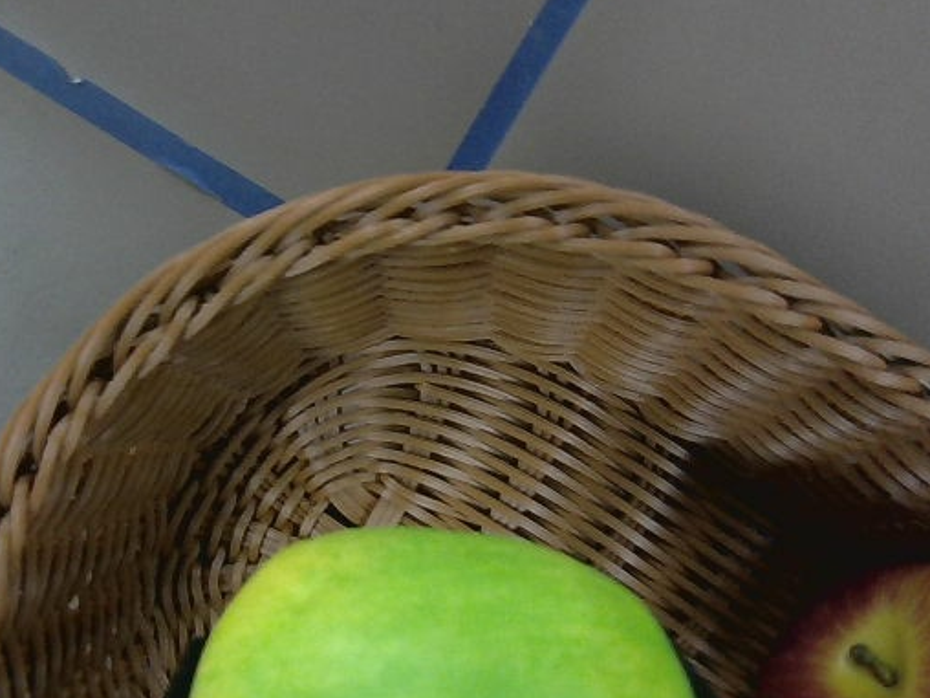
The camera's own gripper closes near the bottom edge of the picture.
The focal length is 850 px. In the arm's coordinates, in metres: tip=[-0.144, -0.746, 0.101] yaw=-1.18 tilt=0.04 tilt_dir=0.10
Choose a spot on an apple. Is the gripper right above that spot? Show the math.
Apple: pixel (385, 665)
Spot straight below the gripper: (425, 671)
Offset right in the image: about -0.009 m
Offset up in the image: about 0.010 m
Image right, in the arm's axes = (cos(yaw), sin(yaw)) = (cos(-1.18), sin(-1.18)) = (0.381, -0.925)
Image up, in the arm's axes = (-sin(yaw), cos(yaw)) = (0.925, 0.381)
Move = offset right * image right + offset up * image up = -0.009 * (0.381, -0.925) + 0.010 * (0.925, 0.381) = (0.006, 0.012) m
New position = tip + move = (-0.144, -0.746) + (0.006, 0.012) = (-0.138, -0.734) m
Distance to move = sqrt(0.006^2 + 0.012^2) = 0.013 m
Lined up (within 0.02 m)? 0.013 < 0.02, so yes
